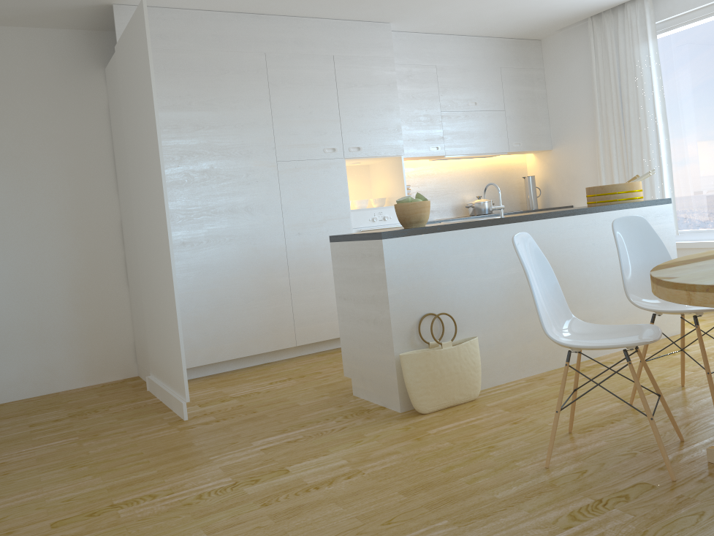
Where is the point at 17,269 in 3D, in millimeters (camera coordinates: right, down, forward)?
(-2458, 9, 4670)

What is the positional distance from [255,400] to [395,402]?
987mm

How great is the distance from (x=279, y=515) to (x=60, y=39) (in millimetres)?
4054

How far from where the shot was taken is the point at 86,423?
387 cm

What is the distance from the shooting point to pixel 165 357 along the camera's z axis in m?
4.07

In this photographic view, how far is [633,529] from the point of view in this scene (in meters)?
2.02

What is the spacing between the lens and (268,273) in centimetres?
498

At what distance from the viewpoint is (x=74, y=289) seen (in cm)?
486

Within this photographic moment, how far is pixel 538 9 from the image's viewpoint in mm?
5578

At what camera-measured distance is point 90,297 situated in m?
4.92

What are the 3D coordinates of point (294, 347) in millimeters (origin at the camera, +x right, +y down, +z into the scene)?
(-500, 630, 5188)

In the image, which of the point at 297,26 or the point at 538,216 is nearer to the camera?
the point at 538,216

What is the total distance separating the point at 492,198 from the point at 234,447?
4488 millimetres

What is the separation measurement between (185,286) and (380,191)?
212 cm

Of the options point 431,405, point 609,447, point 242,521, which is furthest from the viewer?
point 431,405

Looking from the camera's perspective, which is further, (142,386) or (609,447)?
(142,386)

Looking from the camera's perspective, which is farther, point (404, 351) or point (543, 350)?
point (543, 350)

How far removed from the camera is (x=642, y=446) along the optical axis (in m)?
2.65

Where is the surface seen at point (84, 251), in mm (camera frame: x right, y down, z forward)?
(-2066, -123, 4889)

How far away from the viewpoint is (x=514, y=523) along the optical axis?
6.99ft

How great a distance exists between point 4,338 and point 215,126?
2.14 metres

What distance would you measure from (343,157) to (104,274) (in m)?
2.09

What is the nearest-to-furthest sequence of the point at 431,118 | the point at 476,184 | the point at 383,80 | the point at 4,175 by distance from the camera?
the point at 4,175
the point at 383,80
the point at 431,118
the point at 476,184
